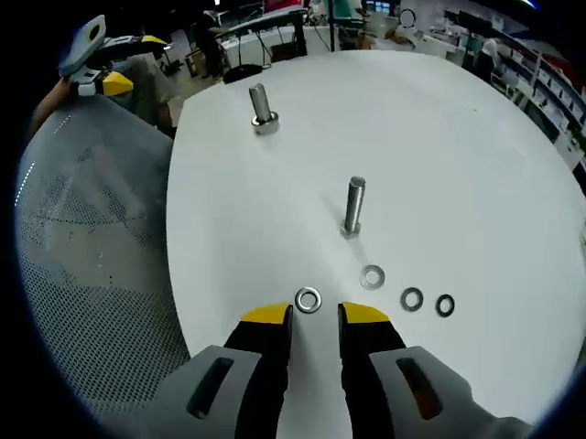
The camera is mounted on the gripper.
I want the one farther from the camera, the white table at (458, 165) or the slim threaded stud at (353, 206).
white table

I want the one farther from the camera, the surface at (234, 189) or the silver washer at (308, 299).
surface at (234, 189)

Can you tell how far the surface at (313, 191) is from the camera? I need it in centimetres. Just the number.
18.7

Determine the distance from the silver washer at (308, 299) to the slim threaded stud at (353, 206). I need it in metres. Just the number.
0.077

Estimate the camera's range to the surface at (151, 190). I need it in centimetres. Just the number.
23.1

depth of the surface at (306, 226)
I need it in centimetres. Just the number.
17.0

